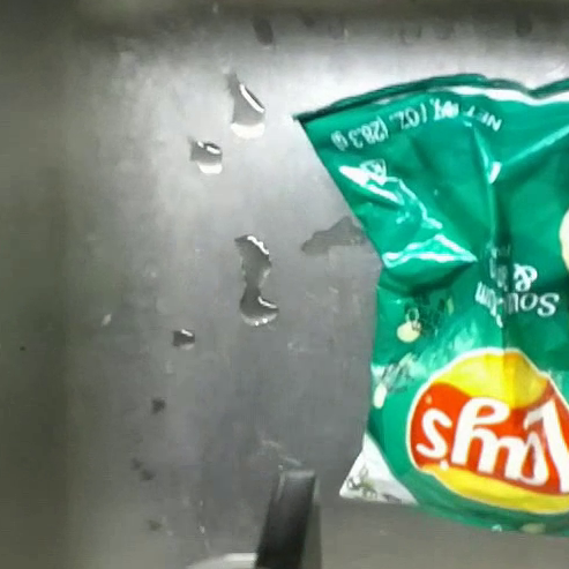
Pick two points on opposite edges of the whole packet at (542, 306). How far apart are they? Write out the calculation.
Real span ≈ 12.9 cm
Edge pixels: (537, 86), (548, 532)
Span in the image = √((548 − 537)² + (532 − 86)²) = 446 px
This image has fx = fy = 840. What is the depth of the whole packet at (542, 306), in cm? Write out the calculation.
Distance from the camera = focal length × real span ÷ span in the image = 840 × 12.9 ÷ 446 = 24.3 cm
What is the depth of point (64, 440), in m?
0.325
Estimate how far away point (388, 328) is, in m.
0.273
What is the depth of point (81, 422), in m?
0.330
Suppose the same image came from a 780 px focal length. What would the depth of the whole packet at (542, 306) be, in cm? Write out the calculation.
Distance from the camera = focal length × real span ÷ span in the image = 780 × 12.9 ÷ 446 = 22.6 cm
